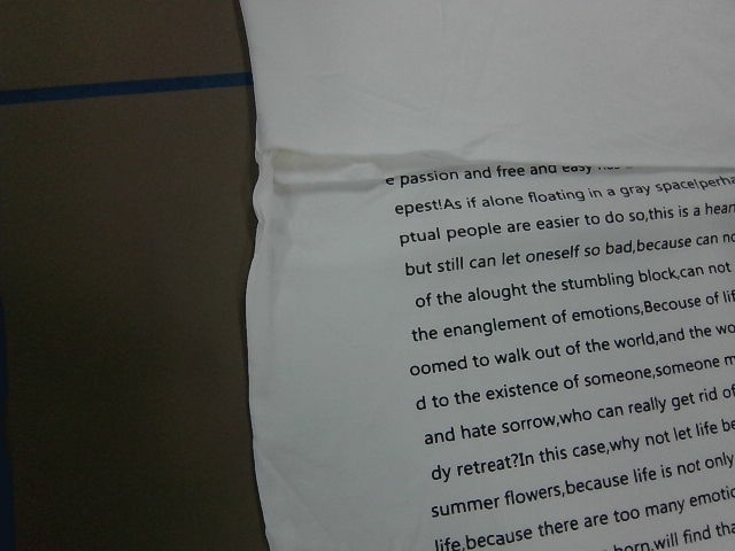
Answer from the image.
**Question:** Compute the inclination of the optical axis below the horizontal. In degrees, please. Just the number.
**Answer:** 78

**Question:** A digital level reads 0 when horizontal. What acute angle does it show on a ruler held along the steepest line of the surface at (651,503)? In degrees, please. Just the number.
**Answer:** 0

